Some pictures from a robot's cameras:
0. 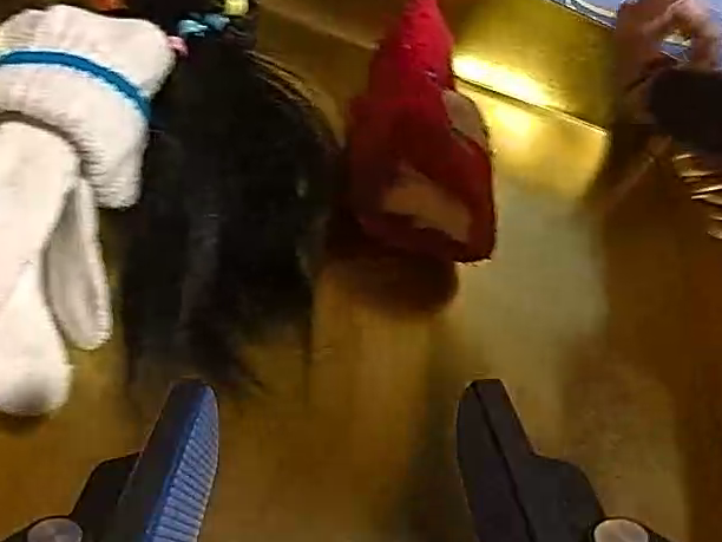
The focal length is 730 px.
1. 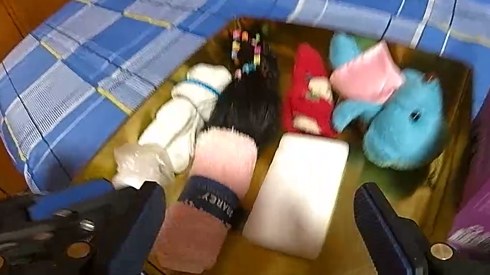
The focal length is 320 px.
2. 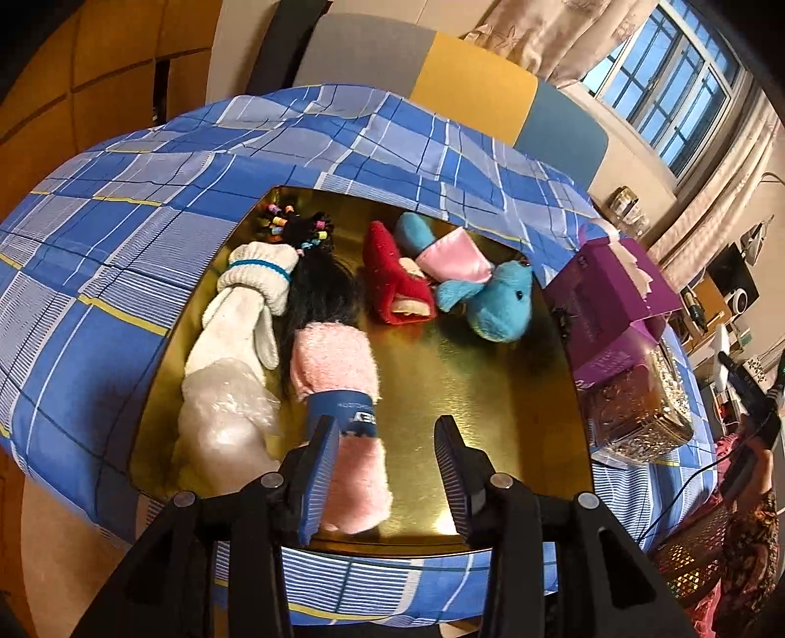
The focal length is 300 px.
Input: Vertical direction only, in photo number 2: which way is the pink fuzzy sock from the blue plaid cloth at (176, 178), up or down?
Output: down
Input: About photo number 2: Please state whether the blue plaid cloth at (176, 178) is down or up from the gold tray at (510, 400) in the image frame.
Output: up
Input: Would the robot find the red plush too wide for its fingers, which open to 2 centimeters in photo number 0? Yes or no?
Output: yes
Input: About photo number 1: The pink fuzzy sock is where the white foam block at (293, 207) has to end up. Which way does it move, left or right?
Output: left
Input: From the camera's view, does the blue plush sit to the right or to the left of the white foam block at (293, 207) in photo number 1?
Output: right
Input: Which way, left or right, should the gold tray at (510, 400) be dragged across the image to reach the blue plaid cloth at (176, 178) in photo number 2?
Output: left
